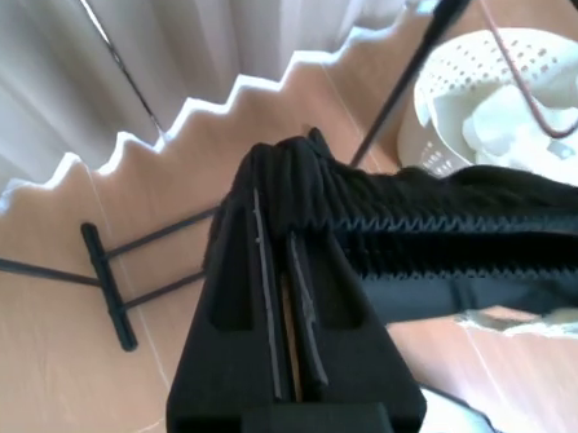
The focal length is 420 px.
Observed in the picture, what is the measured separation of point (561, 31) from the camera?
4.972 feet

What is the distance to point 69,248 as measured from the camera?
124.3cm

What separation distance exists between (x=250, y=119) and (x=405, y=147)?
19.38 inches

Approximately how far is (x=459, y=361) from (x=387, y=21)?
1.083 meters

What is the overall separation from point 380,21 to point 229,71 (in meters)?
0.541

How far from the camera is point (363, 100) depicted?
4.656ft

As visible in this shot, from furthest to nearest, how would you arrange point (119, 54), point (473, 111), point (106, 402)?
point (473, 111)
point (106, 402)
point (119, 54)

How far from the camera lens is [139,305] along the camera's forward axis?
1.213m

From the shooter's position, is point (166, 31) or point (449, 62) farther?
point (449, 62)

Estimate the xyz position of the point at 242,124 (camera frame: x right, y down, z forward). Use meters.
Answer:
(-0.157, -0.301, 1.377)

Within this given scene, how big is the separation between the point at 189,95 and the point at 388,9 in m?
0.682

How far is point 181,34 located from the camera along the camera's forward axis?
3.319 feet

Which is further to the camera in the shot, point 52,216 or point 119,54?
point 52,216

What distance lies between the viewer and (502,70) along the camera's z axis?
4.095ft

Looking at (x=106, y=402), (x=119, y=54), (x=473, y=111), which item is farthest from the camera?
(x=473, y=111)

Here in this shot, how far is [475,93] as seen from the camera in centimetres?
134.1

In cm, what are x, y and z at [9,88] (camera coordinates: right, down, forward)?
(-61.2, -28.3, 85.4)

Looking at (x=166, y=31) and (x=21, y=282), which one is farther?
(x=21, y=282)

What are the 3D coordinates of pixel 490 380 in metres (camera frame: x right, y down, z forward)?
(0.555, 0.458, 1.231)

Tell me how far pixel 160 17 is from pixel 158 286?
736mm

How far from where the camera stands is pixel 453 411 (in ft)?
3.125

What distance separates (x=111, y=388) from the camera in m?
1.149

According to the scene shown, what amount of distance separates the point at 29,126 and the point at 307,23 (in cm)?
84.0
